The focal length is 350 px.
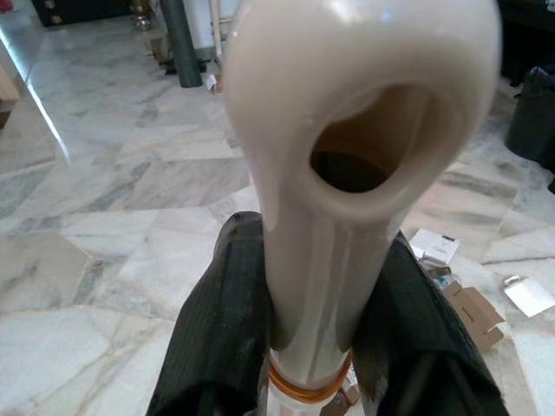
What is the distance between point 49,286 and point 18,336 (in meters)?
0.147

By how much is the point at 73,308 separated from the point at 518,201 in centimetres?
137.4

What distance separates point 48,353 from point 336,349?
1009mm

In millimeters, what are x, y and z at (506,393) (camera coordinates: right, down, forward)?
(473, 390, 739)

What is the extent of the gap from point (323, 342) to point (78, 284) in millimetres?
1098

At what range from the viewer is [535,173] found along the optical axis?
4.147 feet

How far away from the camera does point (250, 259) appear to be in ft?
0.237

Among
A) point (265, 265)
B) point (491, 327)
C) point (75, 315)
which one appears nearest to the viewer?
point (265, 265)

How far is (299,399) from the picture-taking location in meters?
0.090

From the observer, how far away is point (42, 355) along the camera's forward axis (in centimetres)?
84.5

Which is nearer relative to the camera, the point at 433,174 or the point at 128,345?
the point at 433,174

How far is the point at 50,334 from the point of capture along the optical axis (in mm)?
882

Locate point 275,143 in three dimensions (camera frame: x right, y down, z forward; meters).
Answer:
(-0.001, -0.011, 0.060)

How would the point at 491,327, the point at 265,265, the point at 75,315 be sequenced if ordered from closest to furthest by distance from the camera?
the point at 265,265
the point at 491,327
the point at 75,315

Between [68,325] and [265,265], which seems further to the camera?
[68,325]

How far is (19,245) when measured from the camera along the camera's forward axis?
43.80 inches

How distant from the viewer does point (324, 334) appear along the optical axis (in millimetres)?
70

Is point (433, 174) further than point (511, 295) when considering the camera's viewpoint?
No

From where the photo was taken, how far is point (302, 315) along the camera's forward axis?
66mm

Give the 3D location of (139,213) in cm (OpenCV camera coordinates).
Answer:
(-47.5, 2.4, 119.6)

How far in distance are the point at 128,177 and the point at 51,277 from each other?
18.65 inches

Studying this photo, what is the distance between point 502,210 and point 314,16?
1.294 metres

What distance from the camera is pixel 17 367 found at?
2.714ft
